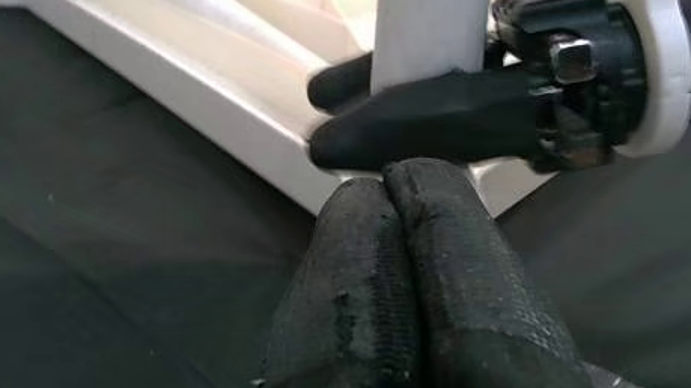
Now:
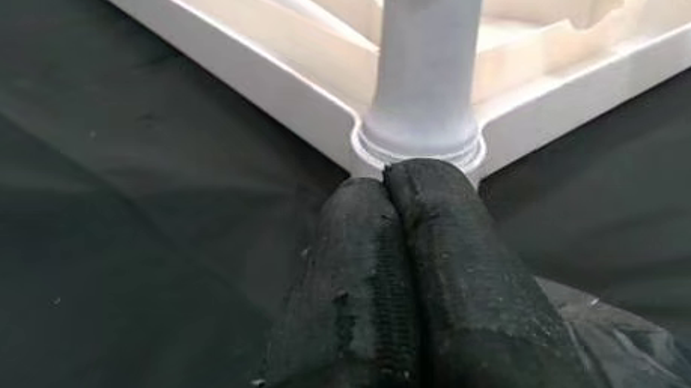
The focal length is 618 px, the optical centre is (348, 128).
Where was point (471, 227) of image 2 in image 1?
on the gripper
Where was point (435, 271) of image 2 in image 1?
on the gripper
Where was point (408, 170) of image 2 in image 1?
on the gripper
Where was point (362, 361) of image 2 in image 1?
on the gripper
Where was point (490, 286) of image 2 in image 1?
on the gripper
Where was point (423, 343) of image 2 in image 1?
on the gripper
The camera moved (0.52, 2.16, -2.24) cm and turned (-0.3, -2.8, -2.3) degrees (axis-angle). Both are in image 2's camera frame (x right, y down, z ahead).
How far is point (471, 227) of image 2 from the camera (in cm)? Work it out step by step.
Match in image 1: it moves with the camera, so can't triangulate
Depth by eye: about 7.5 cm
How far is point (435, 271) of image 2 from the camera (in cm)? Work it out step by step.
Match in image 1: it moves with the camera, so can't triangulate
Depth by eye: about 6.8 cm
